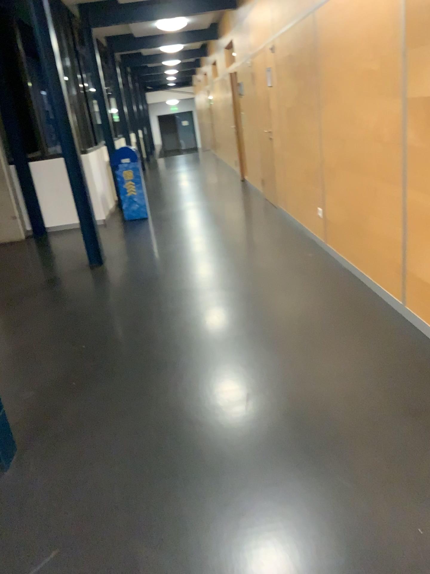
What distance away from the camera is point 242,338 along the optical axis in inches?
123

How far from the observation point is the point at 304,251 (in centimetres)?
468

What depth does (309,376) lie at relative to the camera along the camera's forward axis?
258cm

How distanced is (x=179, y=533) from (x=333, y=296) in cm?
226

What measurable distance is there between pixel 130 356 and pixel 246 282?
138cm

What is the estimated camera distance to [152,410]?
97.6 inches

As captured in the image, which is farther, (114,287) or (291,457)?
(114,287)

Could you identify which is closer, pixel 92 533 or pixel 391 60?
pixel 92 533

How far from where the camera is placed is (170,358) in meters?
2.98

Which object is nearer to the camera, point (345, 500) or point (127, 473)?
point (345, 500)

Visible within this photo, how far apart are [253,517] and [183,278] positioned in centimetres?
282

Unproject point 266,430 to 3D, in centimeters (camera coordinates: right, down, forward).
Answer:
(24, 69, 220)

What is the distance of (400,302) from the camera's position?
10.3ft

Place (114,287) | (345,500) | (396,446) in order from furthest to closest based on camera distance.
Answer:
1. (114,287)
2. (396,446)
3. (345,500)

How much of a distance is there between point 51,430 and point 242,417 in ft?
3.18

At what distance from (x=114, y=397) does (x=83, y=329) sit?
1063mm

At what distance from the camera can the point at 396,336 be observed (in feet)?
9.43

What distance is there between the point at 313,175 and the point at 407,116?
2000 mm

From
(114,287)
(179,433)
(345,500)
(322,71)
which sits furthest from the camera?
(114,287)

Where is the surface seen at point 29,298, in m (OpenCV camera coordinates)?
(-1.71, 0.16, 4.44)

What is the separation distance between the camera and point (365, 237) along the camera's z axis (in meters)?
3.57

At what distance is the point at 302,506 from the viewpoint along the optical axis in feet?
5.76

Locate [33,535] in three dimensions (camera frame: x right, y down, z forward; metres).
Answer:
(-0.68, 0.96, 1.80)
